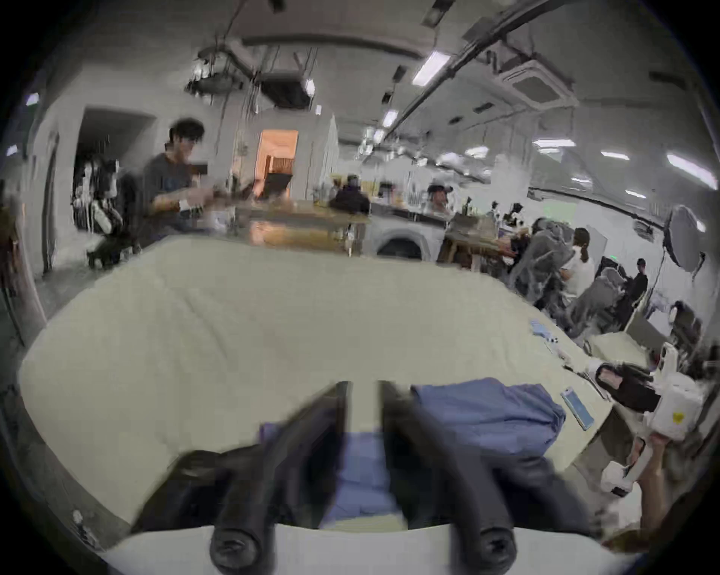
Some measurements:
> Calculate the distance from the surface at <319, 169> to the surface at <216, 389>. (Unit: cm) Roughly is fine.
628 cm
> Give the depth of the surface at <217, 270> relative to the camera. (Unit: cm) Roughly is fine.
58 cm
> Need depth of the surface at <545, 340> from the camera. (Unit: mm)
613 mm
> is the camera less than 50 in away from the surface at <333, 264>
yes
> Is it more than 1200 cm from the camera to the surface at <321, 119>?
no
